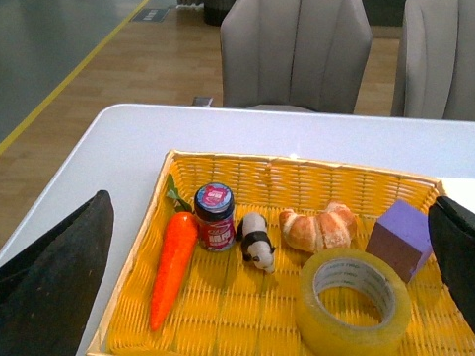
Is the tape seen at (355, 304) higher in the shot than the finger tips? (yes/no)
No.

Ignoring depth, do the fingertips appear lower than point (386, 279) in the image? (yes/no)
No.

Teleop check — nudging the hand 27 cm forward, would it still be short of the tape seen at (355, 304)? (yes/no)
no

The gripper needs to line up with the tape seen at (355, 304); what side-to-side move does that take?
Should be 0.130 m to the right.

